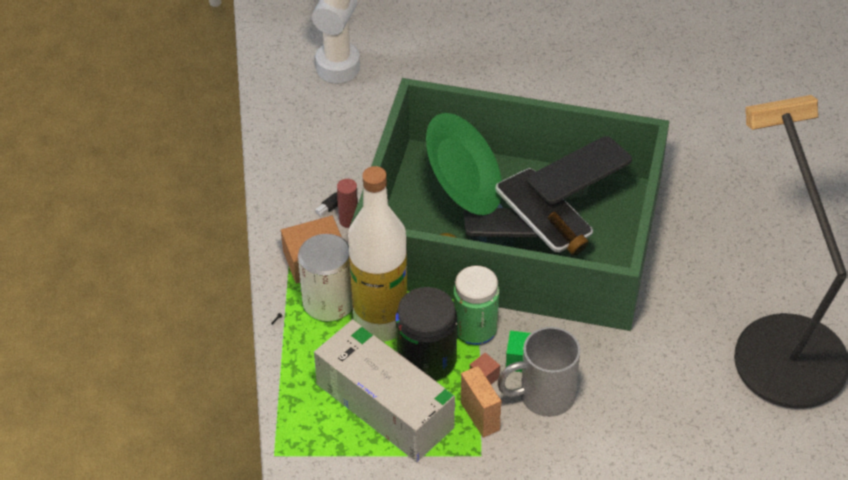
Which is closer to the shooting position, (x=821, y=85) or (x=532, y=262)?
(x=532, y=262)

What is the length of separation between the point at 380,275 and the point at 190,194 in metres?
1.448

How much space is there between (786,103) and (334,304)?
66.8 centimetres

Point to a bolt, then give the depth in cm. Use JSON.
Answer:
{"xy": [568, 235], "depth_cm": 235.4}

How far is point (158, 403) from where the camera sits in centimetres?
326.4

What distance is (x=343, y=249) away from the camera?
2318 mm

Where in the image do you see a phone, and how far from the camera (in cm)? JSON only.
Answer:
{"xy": [579, 169], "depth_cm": 242.2}

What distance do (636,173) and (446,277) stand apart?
0.367 meters

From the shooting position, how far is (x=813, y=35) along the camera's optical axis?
2.746m

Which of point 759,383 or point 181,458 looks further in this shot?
point 181,458

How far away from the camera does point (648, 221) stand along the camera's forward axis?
233.3cm

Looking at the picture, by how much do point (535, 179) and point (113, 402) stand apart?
47.38 inches

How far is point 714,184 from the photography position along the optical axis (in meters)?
2.538

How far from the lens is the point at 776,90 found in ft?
8.745

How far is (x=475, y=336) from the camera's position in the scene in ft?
7.634

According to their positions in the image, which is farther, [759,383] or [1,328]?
[1,328]

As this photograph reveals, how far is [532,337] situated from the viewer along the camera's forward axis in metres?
2.236

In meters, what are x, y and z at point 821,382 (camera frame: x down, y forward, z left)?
(0.192, 2.280, -0.535)

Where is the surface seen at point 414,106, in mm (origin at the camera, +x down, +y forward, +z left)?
(-200, 2541, 14)
